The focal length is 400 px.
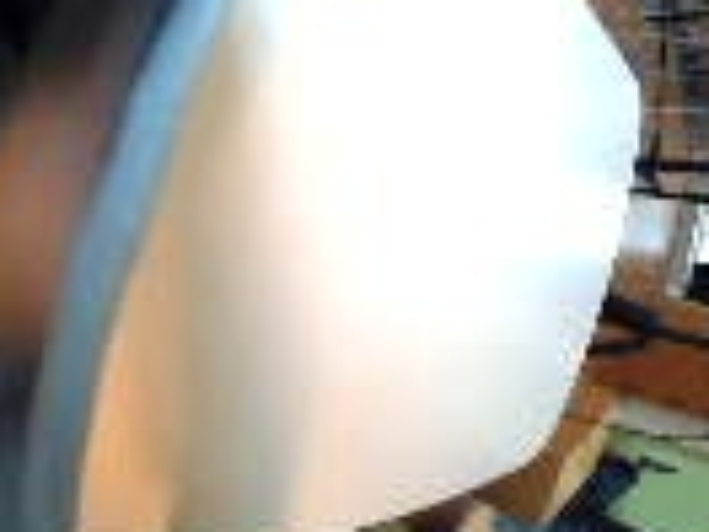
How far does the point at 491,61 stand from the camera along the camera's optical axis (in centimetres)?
36.5

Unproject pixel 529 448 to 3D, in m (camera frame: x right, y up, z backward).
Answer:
(0.311, -0.342, -0.701)

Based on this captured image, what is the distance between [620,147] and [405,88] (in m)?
0.528

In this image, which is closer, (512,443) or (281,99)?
(281,99)

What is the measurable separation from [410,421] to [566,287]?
0.322 metres

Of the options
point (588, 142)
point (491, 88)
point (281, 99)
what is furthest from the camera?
point (588, 142)

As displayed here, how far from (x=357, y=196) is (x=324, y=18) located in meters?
0.136

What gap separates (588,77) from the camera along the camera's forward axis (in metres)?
0.503

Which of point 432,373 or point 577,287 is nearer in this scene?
point 432,373

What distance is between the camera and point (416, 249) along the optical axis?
366mm

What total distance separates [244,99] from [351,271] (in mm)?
158

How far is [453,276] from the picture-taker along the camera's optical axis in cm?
40.9

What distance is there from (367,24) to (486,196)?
217 millimetres

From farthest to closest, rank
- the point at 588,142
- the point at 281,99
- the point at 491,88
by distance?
the point at 588,142
the point at 491,88
the point at 281,99

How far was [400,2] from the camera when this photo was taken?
0.281 m

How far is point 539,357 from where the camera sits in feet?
1.955

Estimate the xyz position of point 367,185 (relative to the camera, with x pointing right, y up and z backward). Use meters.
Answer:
(0.011, 0.062, -0.313)

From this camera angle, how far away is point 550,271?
542 millimetres

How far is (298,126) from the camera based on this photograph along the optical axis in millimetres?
264

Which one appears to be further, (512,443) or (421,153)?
(512,443)

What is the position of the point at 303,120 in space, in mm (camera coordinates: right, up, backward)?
(-35, 99, -265)

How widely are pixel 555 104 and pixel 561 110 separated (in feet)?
0.055

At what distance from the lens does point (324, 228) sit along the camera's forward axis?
0.302m
